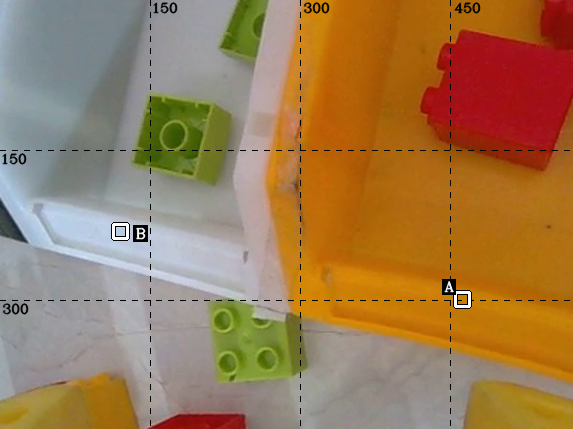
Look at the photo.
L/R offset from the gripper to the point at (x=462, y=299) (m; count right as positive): +0.056
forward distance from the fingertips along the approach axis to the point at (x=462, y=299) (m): 0.070
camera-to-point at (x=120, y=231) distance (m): 0.216
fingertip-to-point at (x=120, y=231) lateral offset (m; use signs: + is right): -0.057
